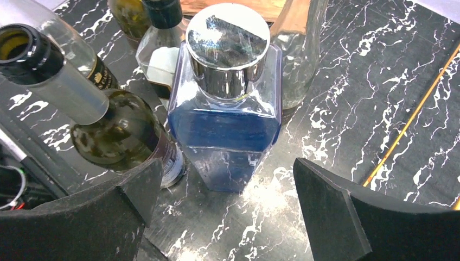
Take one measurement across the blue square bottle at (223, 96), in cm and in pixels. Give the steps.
True size ≈ 5.7 cm
Endpoints: (172, 87), (281, 107)
Apparent size = √((281 - 172)² + (107 - 87)²) = 111 px
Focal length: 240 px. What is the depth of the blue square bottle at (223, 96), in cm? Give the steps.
Depth = focal length × true size / apparent size = 240 × 5.7 / 111 = 12.3 cm
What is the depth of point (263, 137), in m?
0.13
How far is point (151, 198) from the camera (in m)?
0.13
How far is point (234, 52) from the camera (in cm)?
9.1
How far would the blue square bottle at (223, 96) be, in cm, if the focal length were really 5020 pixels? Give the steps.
Depth = focal length × true size / apparent size = 5020 × 5.7 / 111 = 257.8 cm
